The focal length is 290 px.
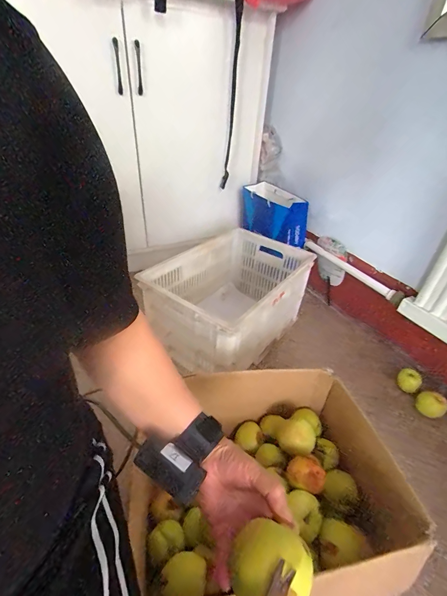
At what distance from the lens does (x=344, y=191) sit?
134.3 cm

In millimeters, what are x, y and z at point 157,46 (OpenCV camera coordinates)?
(-210, -801, 933)

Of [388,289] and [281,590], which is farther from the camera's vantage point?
[388,289]

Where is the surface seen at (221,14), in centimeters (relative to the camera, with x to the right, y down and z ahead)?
(-0.7, -87.8, 90.9)

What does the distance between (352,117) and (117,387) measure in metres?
1.188

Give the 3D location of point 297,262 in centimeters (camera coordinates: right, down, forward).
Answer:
(25.1, -12.1, 99.6)

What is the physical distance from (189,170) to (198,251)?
1.424 feet

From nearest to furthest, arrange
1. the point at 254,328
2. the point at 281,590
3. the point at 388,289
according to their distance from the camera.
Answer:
the point at 281,590, the point at 254,328, the point at 388,289

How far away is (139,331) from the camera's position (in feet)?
1.095

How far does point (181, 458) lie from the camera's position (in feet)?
0.963

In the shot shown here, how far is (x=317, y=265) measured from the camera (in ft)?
3.817

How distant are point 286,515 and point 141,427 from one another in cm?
16.6

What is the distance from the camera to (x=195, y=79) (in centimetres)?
101.0

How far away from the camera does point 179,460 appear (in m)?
0.290

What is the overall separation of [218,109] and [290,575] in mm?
1268

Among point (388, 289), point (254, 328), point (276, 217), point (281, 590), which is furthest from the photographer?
point (276, 217)

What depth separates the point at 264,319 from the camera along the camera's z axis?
2.489 feet

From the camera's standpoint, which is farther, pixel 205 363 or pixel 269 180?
pixel 269 180

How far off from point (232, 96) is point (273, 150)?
0.255 m

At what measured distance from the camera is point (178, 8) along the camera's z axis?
2.806ft

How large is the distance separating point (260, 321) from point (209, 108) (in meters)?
0.840

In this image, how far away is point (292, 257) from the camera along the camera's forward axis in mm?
1003

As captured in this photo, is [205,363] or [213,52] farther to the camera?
[213,52]
